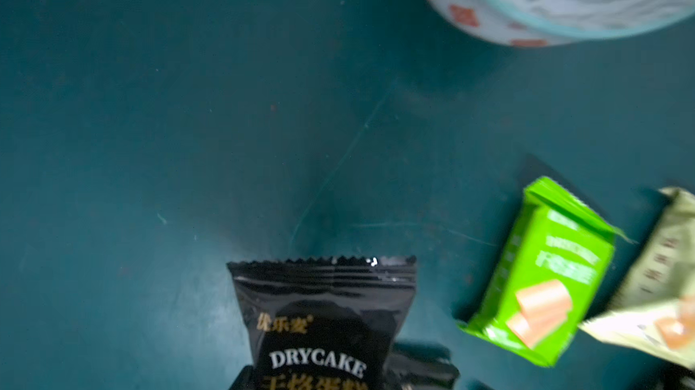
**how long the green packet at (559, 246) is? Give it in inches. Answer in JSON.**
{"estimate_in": 3.0}

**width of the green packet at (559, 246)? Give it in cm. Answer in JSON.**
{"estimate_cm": 4.6}

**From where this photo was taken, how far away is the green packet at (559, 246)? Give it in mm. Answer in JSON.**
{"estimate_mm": 124}

